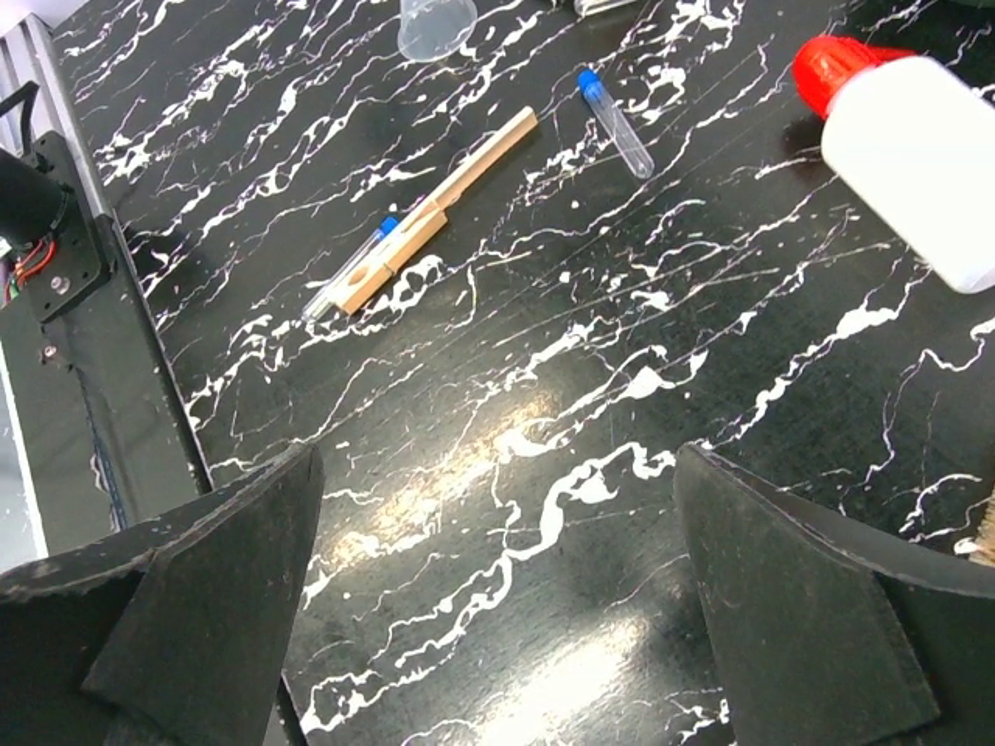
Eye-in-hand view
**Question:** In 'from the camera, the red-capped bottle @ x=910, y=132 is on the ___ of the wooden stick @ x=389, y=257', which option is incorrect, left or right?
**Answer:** Left

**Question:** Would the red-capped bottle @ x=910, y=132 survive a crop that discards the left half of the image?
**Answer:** Yes

